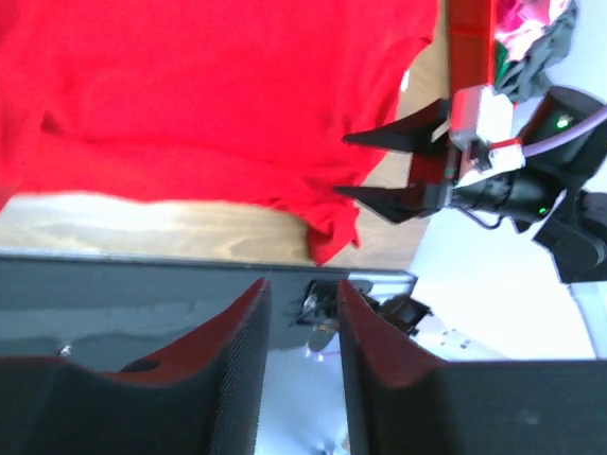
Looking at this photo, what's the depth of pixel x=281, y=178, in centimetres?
43.9 cm
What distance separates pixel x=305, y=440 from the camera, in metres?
0.802 m
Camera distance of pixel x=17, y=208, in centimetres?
28.1 cm
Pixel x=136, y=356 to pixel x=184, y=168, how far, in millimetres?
192 mm
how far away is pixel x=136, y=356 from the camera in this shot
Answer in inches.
15.9 in
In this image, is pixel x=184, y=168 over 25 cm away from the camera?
yes
